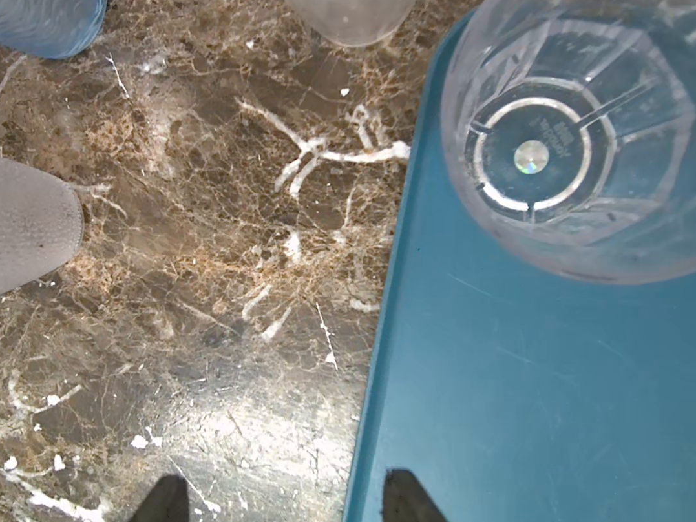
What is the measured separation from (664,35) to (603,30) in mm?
17

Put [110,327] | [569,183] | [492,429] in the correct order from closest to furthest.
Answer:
1. [569,183]
2. [492,429]
3. [110,327]

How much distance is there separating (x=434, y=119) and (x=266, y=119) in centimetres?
8.3

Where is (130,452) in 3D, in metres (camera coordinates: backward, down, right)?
(-0.252, 0.109, -0.134)

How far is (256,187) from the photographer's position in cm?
22.6

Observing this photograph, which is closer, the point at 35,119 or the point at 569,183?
the point at 569,183

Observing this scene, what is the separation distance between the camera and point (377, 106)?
0.215 metres

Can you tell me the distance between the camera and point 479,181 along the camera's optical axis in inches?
8.09

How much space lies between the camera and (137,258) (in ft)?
0.778

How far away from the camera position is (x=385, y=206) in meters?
0.220

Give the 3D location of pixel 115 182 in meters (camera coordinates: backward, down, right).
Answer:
(-0.233, -0.042, -0.135)

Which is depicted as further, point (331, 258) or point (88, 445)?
point (88, 445)

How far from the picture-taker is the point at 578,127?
0.653 feet

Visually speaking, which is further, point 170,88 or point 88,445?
point 88,445

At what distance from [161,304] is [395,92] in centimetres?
16.6

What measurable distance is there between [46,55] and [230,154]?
0.378ft

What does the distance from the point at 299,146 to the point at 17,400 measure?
0.784ft

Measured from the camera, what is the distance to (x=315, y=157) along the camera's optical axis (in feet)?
0.724

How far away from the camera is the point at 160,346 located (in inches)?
9.52

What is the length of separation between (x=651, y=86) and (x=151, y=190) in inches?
8.84

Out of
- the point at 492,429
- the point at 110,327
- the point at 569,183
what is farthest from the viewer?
the point at 110,327

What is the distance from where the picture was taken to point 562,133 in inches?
7.87

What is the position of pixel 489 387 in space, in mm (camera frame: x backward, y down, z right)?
(-220, 56, 65)
